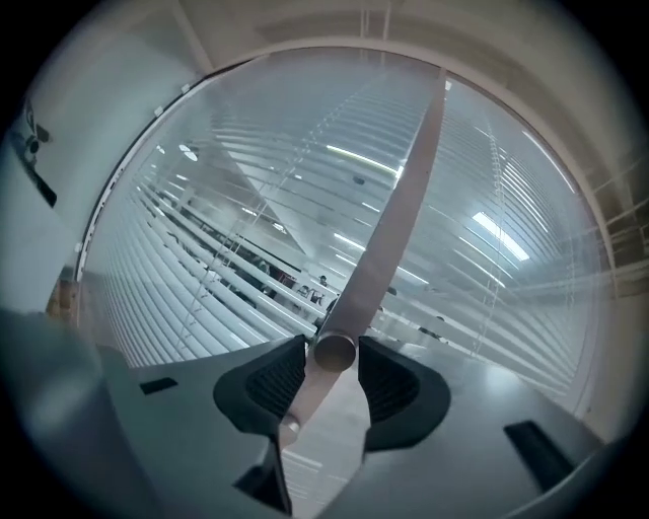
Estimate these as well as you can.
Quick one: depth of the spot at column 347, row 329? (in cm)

12.2 cm

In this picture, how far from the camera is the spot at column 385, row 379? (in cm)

6.6 cm

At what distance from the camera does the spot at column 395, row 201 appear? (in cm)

13.7 cm

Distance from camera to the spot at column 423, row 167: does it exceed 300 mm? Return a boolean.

false

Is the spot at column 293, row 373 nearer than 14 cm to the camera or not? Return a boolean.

true

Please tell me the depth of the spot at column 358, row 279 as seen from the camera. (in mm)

122 mm

